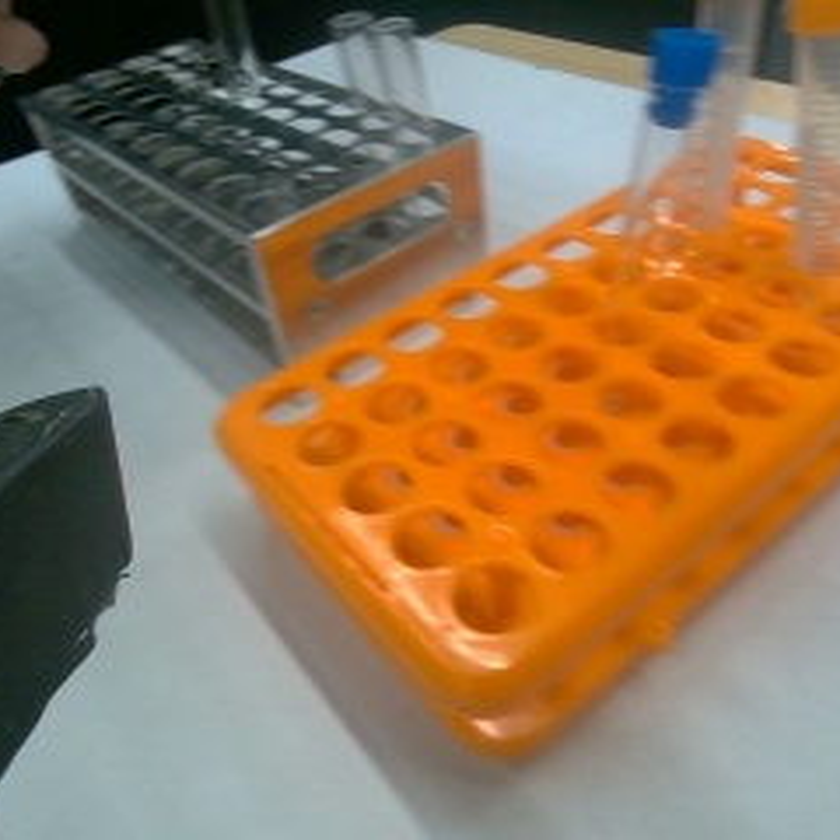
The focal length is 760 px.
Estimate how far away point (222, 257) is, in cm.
28.4
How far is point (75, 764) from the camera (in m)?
0.198
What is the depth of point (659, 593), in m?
0.174
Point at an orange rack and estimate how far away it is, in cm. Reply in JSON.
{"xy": [526, 463], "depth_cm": 19.2}
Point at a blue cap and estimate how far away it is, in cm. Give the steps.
Location: (687, 47)
Edges: (652, 78), (708, 78)
Apparent size = 708 - 652 = 56 px
Physical size: about 1.3 cm
Depth = focal length * physical size / apparent size = 760 * 1.3 / 56 = 17.6 cm
